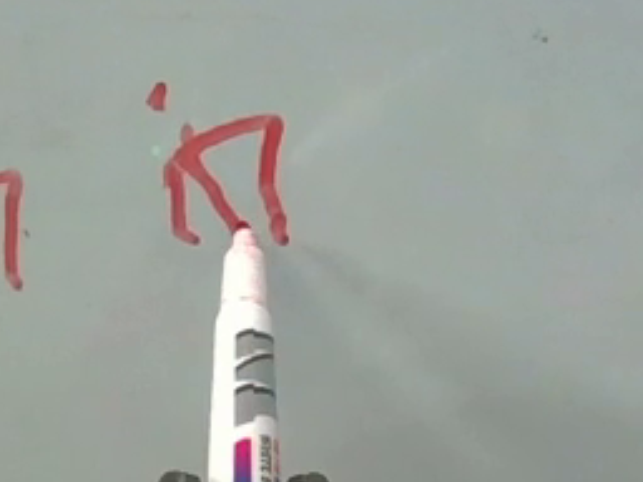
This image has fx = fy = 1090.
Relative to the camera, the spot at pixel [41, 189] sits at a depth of 23 centimetres.
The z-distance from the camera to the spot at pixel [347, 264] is 22 centimetres.
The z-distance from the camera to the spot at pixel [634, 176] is 20 centimetres.
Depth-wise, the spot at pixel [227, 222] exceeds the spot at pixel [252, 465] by 8 centimetres.
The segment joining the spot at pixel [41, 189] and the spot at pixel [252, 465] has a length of 11 centimetres.
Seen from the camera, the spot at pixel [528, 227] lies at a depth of 21 centimetres.
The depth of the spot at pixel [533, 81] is 20 centimetres.
